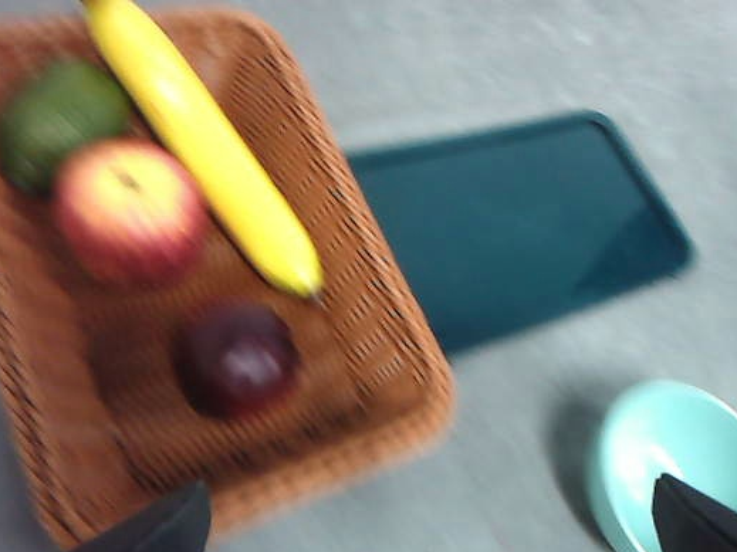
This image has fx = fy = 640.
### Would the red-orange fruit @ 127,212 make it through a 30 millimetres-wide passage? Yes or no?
no

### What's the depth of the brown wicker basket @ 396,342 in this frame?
358 millimetres

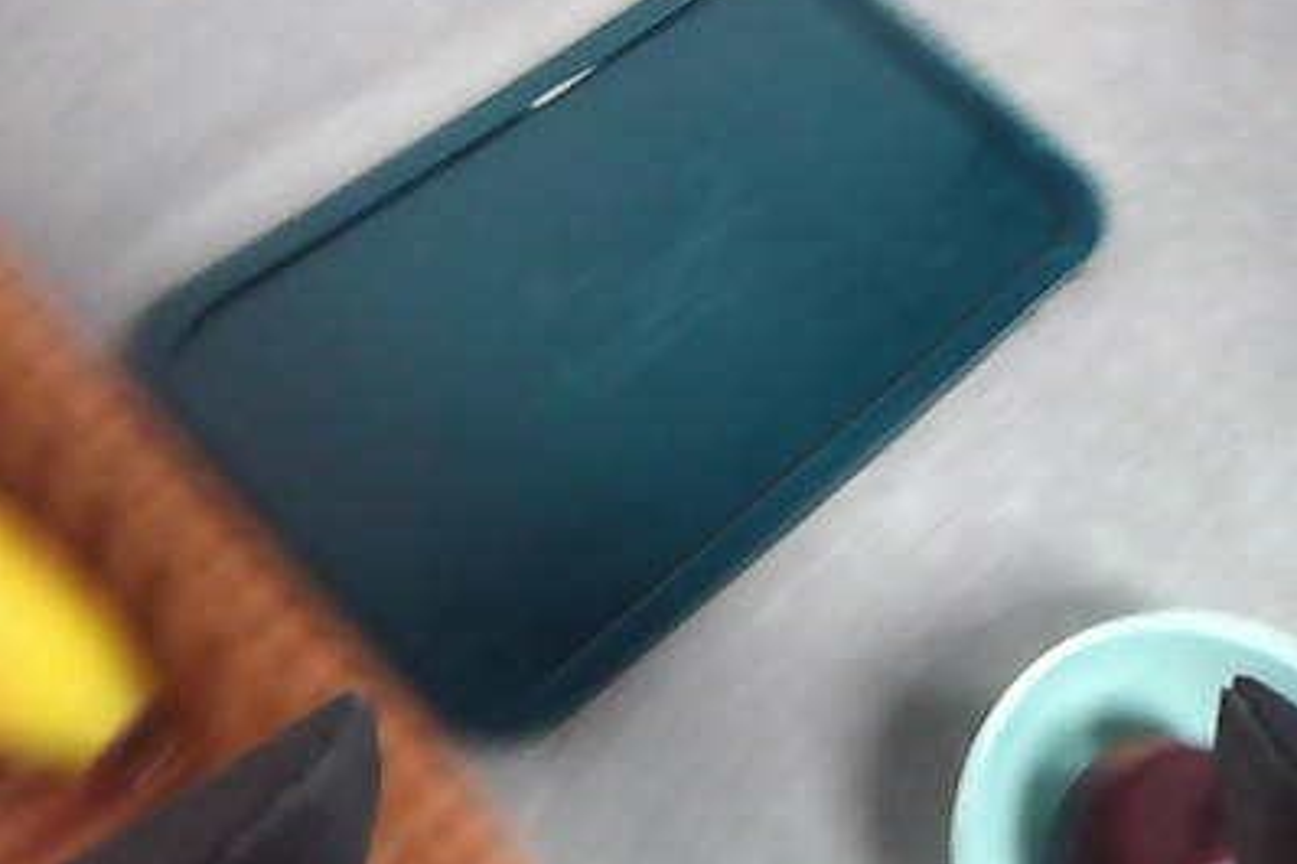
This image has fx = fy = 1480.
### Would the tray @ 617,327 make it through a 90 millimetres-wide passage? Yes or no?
no

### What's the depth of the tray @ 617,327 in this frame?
435 millimetres

